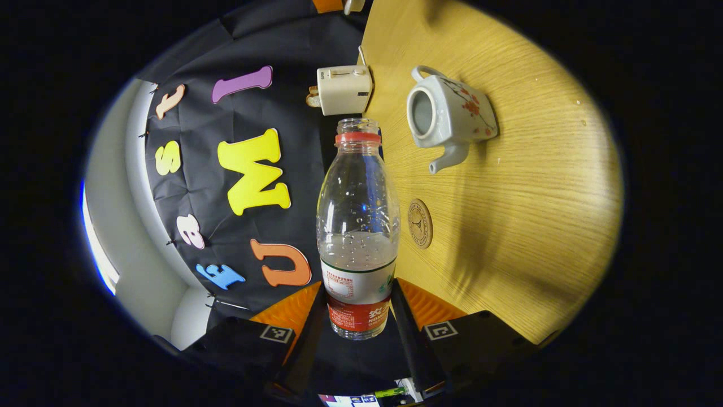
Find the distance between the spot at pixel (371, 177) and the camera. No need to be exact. 10 centimeters.
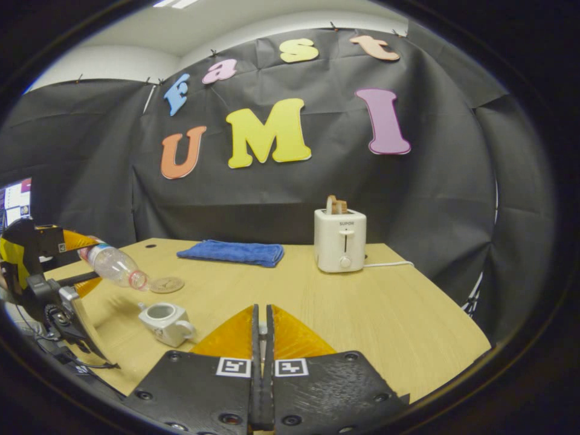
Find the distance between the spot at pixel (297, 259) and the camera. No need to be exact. 60 centimeters.
